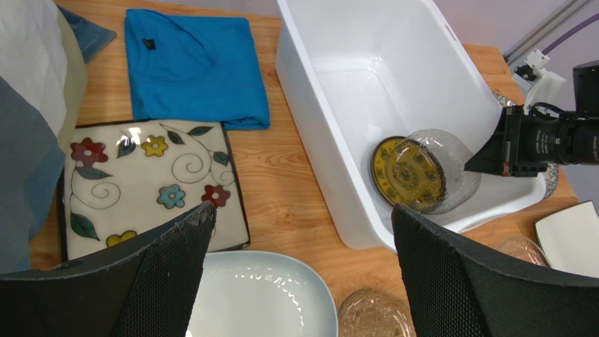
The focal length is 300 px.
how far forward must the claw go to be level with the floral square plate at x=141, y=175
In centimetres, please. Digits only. 18.1
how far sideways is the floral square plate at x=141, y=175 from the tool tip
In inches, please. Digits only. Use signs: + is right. -8.9
